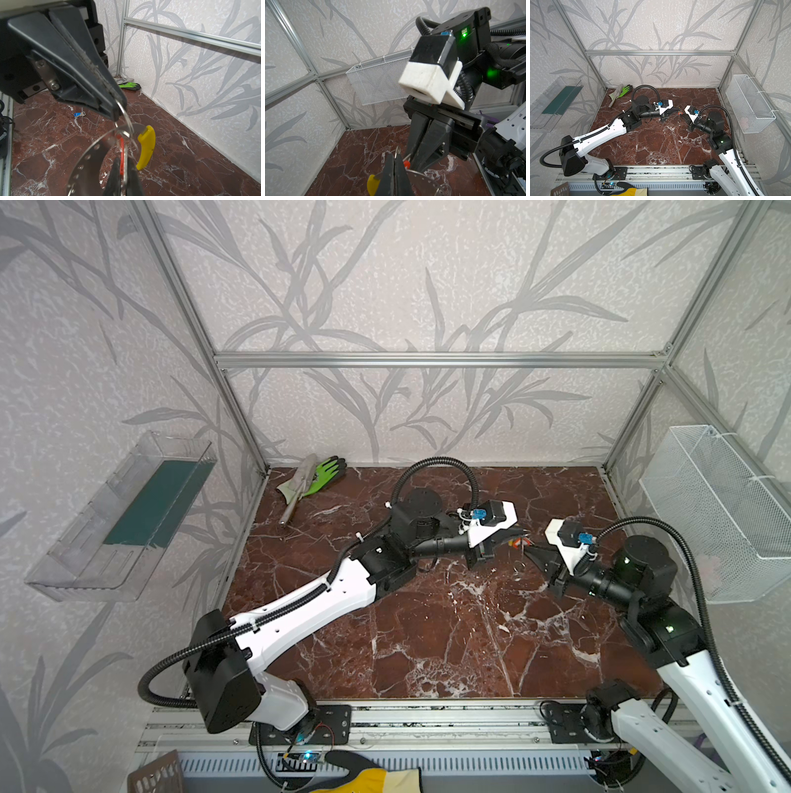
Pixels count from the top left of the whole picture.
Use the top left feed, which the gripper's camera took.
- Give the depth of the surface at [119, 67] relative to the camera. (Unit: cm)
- It's 98 cm away.
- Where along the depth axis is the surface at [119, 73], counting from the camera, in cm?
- Somewhere near 100 cm.
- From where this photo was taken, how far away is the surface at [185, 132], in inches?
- It's 23 in away.
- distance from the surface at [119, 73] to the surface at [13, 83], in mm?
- About 939 mm apart.
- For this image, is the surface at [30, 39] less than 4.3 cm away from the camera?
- Nope.
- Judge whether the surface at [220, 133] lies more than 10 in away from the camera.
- Yep.
